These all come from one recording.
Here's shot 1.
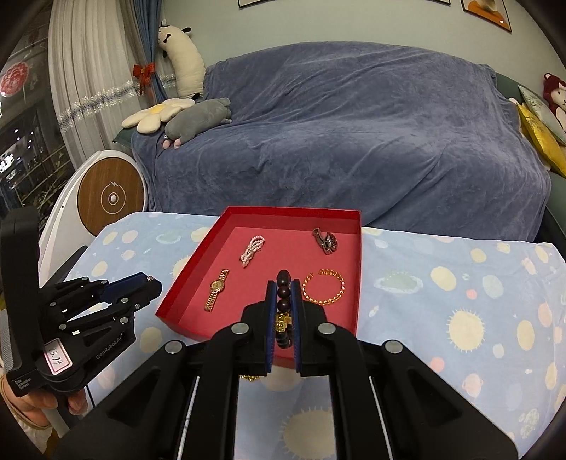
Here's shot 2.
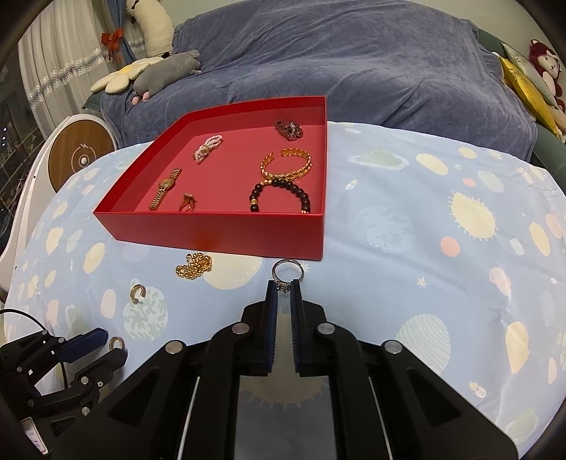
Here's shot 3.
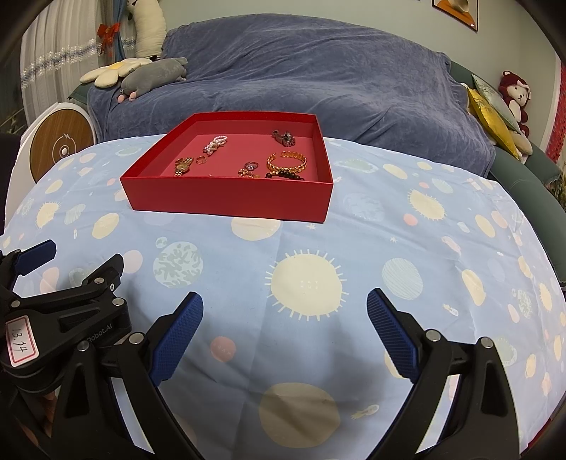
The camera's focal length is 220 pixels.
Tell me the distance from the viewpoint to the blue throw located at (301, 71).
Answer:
93.6 centimeters
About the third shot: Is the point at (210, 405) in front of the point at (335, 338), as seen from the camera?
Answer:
Yes
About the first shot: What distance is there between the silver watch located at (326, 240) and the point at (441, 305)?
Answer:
20.9 centimeters
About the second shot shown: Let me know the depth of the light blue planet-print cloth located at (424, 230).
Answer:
16.4 centimeters
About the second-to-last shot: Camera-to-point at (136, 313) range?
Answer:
14.8 centimeters
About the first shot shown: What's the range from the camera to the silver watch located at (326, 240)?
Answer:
34.5 centimeters
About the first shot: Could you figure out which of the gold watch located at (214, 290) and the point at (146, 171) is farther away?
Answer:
The point at (146, 171)
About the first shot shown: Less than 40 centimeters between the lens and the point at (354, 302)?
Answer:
Yes
